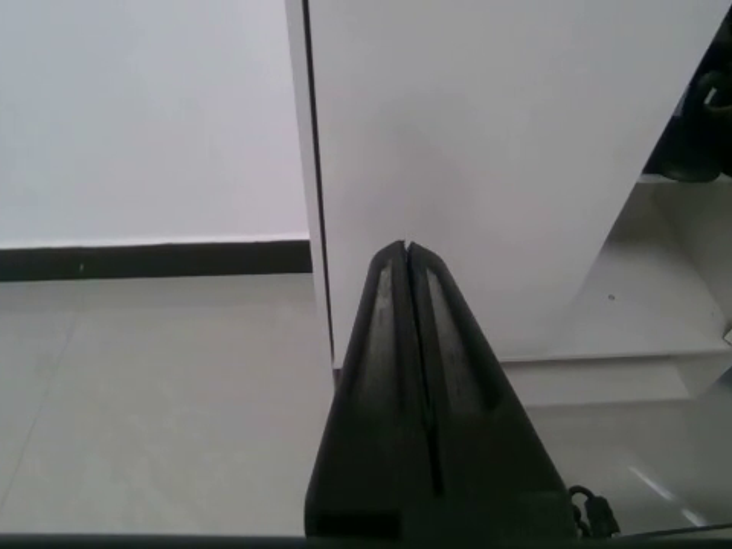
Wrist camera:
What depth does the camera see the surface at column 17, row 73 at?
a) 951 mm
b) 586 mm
b
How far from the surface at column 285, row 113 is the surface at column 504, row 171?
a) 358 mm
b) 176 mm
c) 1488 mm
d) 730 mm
a
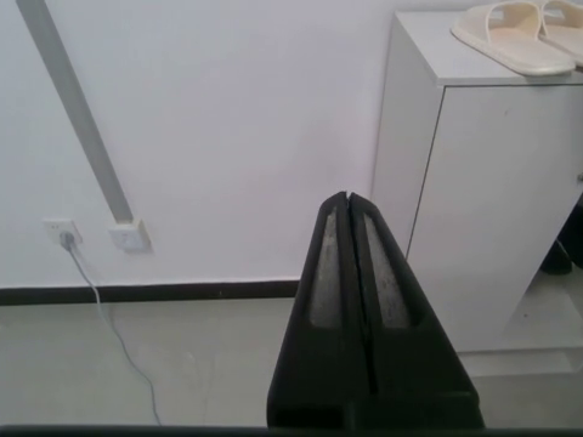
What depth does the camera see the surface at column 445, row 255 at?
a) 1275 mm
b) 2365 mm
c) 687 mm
c
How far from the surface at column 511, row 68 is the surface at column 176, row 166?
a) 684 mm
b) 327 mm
a
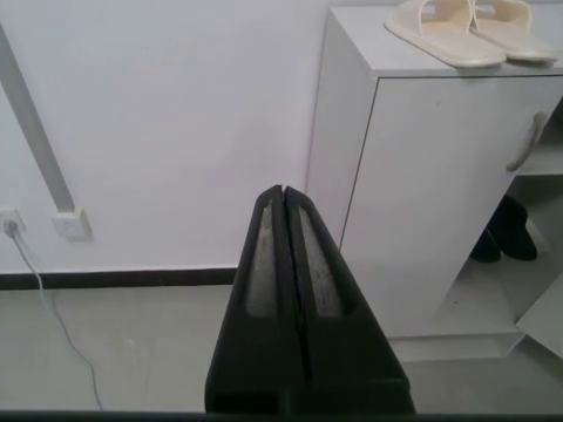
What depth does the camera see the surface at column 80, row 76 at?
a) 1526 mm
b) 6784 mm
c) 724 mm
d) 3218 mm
c
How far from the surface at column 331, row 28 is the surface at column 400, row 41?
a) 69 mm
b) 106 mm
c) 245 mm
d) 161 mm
d
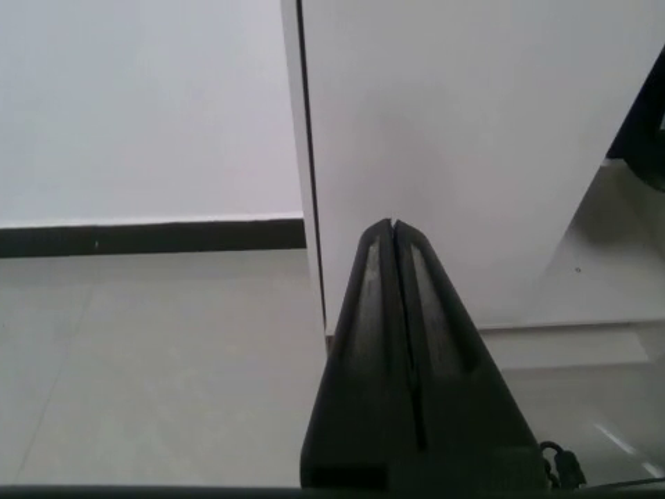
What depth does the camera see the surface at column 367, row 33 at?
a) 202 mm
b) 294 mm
b
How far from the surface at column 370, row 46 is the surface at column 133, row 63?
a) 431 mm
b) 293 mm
a
